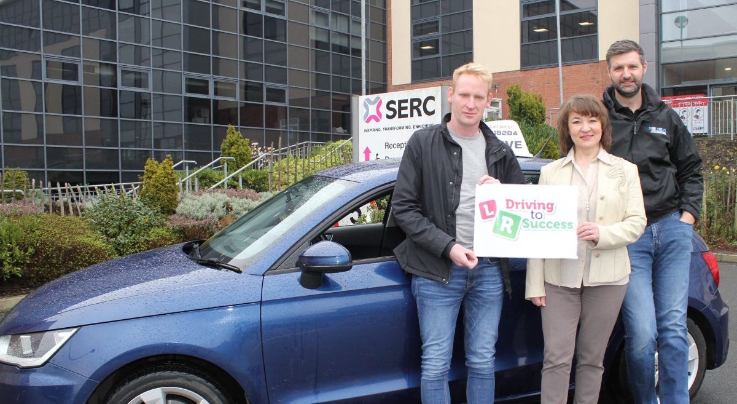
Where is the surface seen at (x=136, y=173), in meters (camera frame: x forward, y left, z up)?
(20.77, 8.05, 0.98)

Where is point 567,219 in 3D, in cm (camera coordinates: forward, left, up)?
(279, -93, -8)

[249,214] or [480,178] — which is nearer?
[480,178]

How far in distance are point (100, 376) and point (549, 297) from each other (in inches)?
82.9

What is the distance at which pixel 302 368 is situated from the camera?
2814 millimetres

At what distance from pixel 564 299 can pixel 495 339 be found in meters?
0.40

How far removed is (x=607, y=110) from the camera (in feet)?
10.6

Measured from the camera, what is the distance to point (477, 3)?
97.1 ft

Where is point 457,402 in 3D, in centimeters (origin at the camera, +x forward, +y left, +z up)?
(312, -46, -104)

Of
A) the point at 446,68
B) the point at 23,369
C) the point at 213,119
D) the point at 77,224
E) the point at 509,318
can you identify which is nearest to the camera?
the point at 23,369

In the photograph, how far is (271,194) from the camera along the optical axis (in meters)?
10.2

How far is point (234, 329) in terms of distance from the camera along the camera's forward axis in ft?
8.92

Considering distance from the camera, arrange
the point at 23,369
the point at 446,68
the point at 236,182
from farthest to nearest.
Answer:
the point at 446,68 > the point at 236,182 > the point at 23,369

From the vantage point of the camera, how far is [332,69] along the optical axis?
2705cm

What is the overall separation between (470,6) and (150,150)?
17.4 m

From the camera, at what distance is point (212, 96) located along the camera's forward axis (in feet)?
74.9

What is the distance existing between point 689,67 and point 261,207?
24628 mm

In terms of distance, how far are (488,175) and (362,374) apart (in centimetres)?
114

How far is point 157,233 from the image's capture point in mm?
8219

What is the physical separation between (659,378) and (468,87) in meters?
1.86

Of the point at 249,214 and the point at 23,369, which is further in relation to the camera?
the point at 249,214

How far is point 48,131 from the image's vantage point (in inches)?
744

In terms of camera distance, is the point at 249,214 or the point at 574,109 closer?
the point at 574,109
